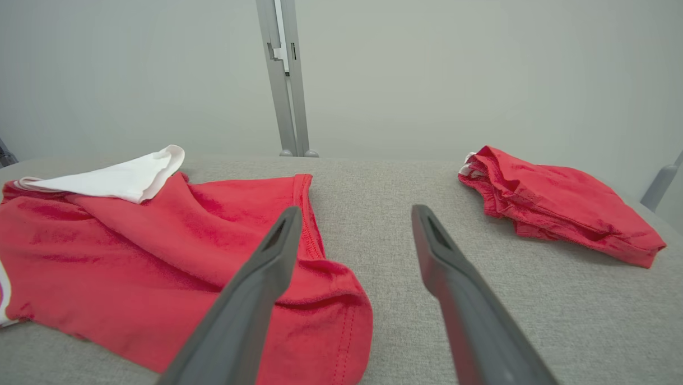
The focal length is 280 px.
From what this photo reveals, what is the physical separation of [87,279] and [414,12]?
2.143 feet

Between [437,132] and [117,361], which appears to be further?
[437,132]

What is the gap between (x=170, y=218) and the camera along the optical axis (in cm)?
27.1

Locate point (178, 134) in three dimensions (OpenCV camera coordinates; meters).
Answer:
(-0.459, -0.162, 0.777)

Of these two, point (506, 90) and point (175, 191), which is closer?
point (175, 191)

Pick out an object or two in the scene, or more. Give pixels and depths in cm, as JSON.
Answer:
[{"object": "red garment", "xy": [128, 254], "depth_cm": 24.6}, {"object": "grey bench", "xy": [548, 305], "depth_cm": 20.7}]

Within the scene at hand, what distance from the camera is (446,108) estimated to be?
25.52 inches

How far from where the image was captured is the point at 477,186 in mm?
309

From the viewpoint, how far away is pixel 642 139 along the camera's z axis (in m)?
0.624

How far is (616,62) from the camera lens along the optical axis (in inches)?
21.52

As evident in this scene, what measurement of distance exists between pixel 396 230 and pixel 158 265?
0.219 m

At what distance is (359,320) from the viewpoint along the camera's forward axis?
6.52 inches

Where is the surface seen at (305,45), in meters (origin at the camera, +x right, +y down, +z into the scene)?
(-0.081, -0.328, 0.615)

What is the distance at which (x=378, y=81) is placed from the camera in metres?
0.634

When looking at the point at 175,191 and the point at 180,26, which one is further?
the point at 180,26

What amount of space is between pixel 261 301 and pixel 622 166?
0.952m

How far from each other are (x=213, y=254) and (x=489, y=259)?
240mm

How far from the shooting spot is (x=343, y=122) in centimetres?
70.2
